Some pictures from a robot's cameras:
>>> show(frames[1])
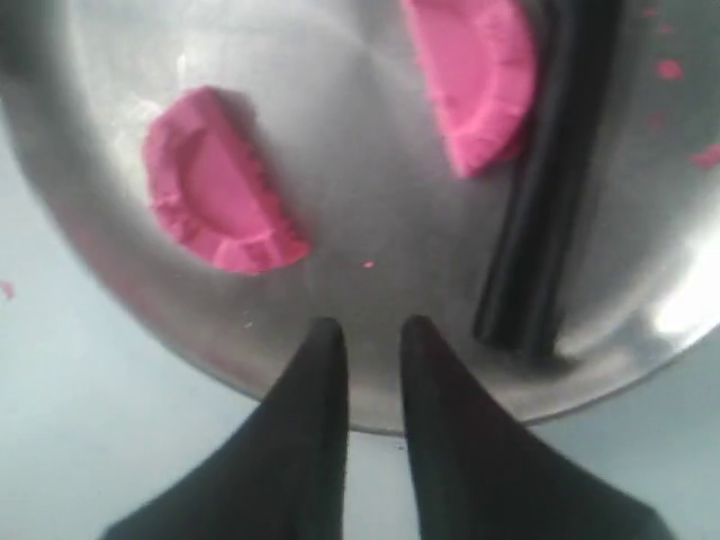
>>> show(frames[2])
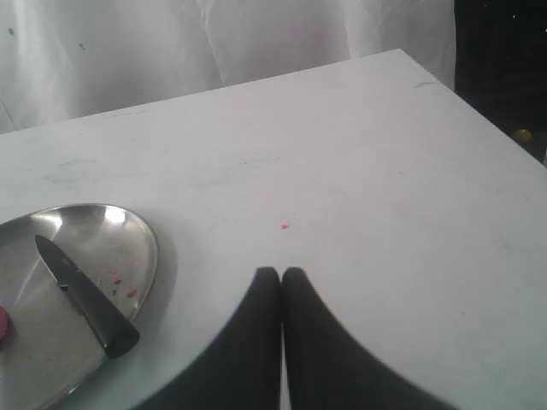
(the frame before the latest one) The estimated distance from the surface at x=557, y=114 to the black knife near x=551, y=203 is 0.025 metres.
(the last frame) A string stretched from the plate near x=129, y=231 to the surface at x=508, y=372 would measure 0.308 metres.
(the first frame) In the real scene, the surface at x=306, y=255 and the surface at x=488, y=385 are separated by 0.075 metres, point to point.
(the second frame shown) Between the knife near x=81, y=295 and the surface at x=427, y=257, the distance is 0.266 metres.
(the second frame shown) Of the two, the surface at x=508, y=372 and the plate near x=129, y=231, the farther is the plate near x=129, y=231.
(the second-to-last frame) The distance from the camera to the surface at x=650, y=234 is 0.165 metres.
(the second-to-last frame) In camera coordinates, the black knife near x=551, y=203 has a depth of 0.163 metres.
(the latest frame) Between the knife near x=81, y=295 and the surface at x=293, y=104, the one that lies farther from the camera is the surface at x=293, y=104.
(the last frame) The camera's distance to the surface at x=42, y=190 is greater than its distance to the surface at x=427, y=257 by 0.162 metres.
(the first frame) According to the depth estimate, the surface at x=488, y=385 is 0.183 metres from the camera.
